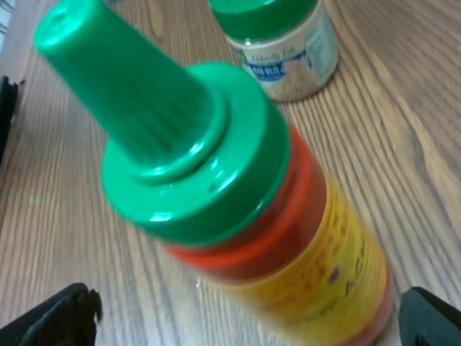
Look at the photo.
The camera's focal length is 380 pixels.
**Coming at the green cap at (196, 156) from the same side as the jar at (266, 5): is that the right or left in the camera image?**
Right

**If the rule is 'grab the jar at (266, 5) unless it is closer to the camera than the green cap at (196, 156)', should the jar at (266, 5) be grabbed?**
Yes

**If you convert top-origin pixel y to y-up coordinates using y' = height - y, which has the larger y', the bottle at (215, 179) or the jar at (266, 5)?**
The jar

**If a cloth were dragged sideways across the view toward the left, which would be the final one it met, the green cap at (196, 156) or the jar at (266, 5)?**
The green cap

